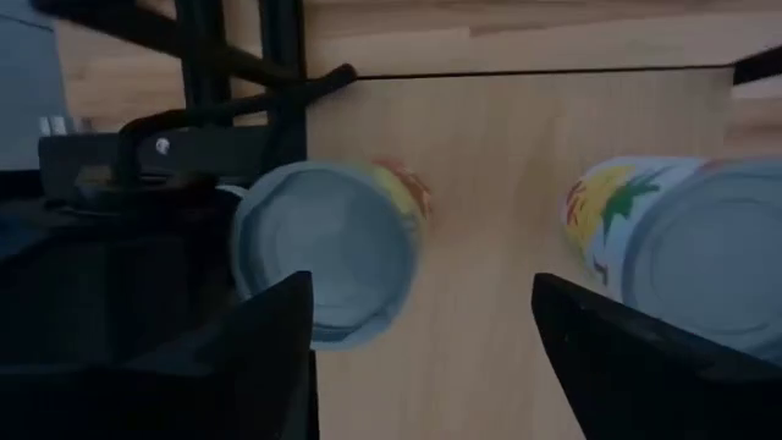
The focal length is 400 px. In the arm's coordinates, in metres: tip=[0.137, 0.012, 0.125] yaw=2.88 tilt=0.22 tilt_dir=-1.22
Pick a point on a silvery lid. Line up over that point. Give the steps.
Silvery lid: at (323, 262)
Going straight down, the gripper lands at: (439, 226)
Gap right in the image ~ -0.038 m
Gap up in the image ~ 0.002 m
Image right, in the arm's axes = (cos(yaw), sin(yaw)) = (cos(2.88), sin(2.88)) = (-0.966, 0.259)
Image up, in the arm's axes = (-sin(yaw), cos(yaw)) = (-0.259, -0.966)
Move = gap right * image right + gap up * image up = -0.038 * (-0.966, 0.259) + 0.002 * (-0.259, -0.966) = (0.036, -0.012) m
New position = tip + move = (0.137, 0.012) + (0.036, -0.012) = (0.173, 0.000) m
Distance to move = sqrt(0.036**2 + (-0.012)**2) = 0.038 m
Already lined up (within 0.02 m)? 0.038 >= 0.02, so no
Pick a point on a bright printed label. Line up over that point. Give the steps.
Bright printed label: at (617, 205)
Going straight down, the gripper lands at: (439, 226)
Gap right in the image ~ 0.061 m
Gap up in the image ~ 0.021 m
Image right, in the arm's axes = (cos(yaw), sin(yaw)) = (cos(2.88), sin(2.88)) = (-0.966, 0.259)
Image up, in the arm's axes = (-sin(yaw), cos(yaw)) = (-0.259, -0.966)
Move = gap right * image right + gap up * image up = 0.061 * (-0.966, 0.259) + 0.021 * (-0.259, -0.966) = (-0.064, -0.004) m
New position = tip + move = (0.137, 0.012) + (-0.064, -0.004) = (0.073, 0.008) m
Distance to move = sqrt((-0.064)**2 + (-0.004)**2) = 0.064 m
Already lined up (within 0.02 m)? 0.064 >= 0.02, so no
